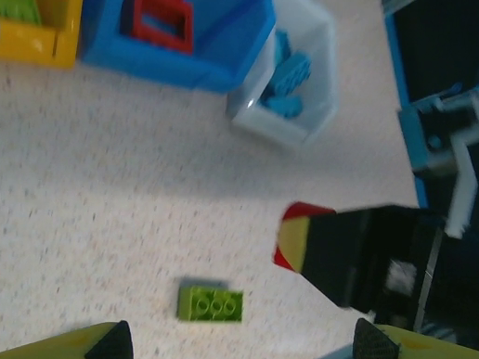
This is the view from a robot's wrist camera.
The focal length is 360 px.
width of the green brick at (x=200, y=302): 30 mm
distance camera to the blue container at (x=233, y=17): 363 mm
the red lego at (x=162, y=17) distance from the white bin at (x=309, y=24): 205 mm
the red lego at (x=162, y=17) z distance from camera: 373 mm
